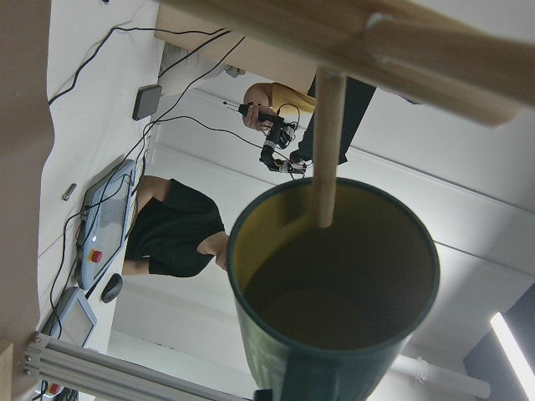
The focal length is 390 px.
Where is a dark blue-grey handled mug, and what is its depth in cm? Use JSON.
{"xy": [333, 298], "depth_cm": 20.0}
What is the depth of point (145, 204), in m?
1.664
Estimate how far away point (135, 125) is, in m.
1.030
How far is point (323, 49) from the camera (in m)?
0.110
